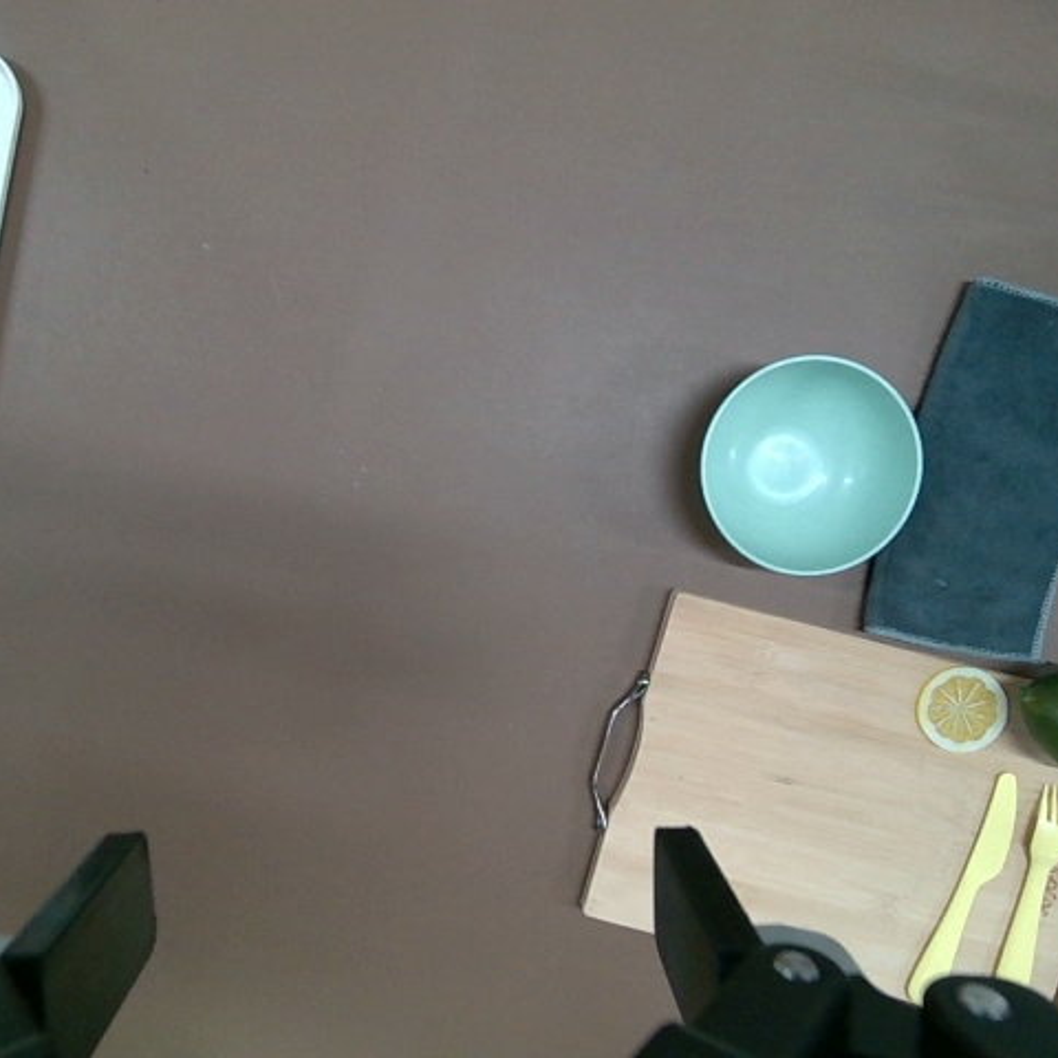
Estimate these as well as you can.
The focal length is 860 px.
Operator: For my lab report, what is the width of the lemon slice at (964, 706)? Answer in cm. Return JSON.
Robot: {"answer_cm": 5.8}
